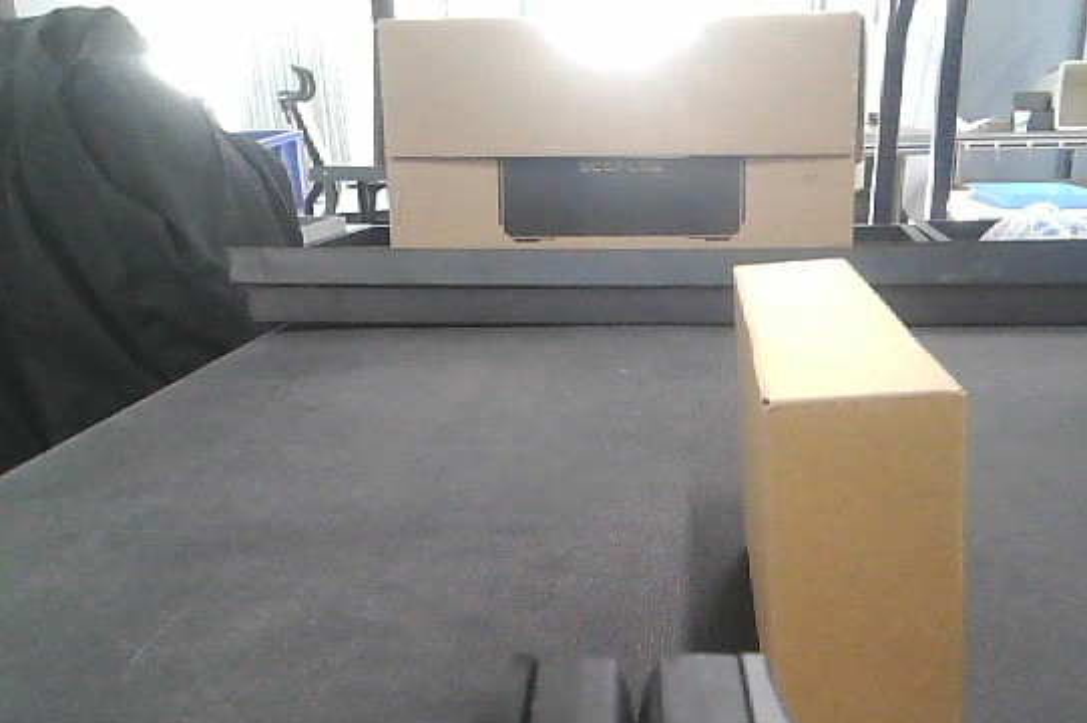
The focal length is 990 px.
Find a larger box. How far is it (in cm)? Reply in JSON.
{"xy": [623, 131], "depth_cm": 98.5}
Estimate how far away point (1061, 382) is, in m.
0.804
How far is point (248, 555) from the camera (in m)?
0.534
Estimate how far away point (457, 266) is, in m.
1.012
